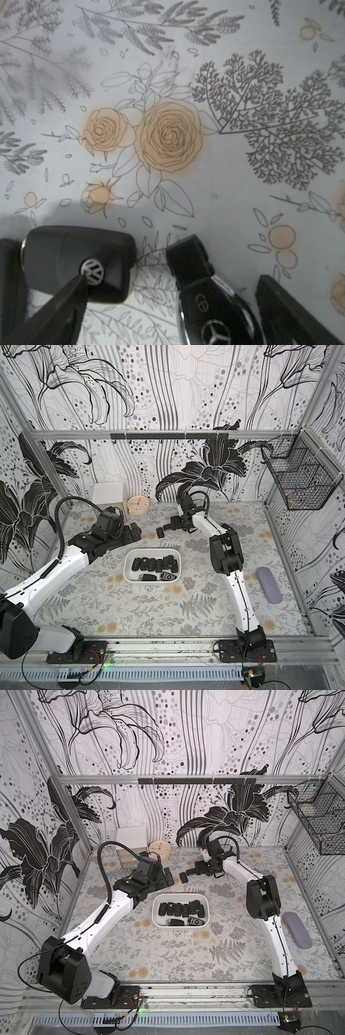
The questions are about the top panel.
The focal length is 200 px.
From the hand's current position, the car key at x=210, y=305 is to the right.
